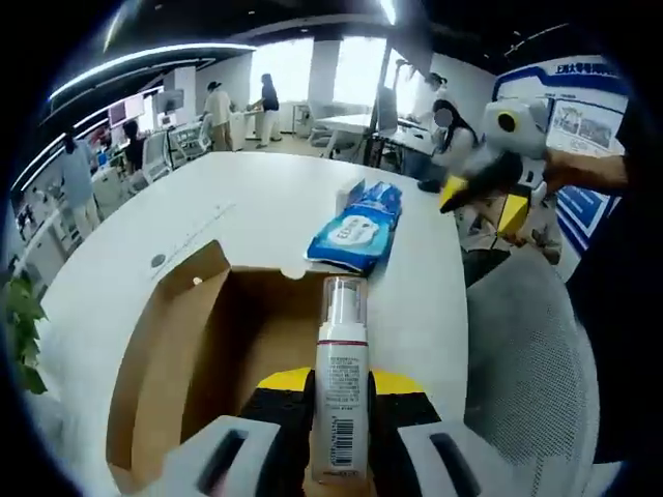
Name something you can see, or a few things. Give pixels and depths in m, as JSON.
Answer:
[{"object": "white table", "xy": [259, 198], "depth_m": 0.524}, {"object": "white pump bottle", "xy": [340, 382], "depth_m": 0.095}]

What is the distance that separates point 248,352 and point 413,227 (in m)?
0.430

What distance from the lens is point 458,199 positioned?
7.44 inches

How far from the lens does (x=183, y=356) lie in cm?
15.6

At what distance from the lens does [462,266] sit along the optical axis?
1.328ft

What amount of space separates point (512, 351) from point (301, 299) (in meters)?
0.311

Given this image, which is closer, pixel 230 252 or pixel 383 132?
pixel 230 252

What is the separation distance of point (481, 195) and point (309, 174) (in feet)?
1.904

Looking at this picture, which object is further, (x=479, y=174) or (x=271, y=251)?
(x=271, y=251)

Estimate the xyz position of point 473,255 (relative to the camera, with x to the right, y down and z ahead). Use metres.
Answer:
(0.571, -0.058, 0.809)

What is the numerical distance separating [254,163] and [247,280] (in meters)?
0.694

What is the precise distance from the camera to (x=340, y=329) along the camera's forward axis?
0.113m

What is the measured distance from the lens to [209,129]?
2.081m

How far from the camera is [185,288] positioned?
253 mm

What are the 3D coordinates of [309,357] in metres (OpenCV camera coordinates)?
(-0.038, 0.109, 0.251)

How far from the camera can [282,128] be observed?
12.029 ft

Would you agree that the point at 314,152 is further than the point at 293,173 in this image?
Yes

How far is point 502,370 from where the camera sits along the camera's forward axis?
22.0 centimetres
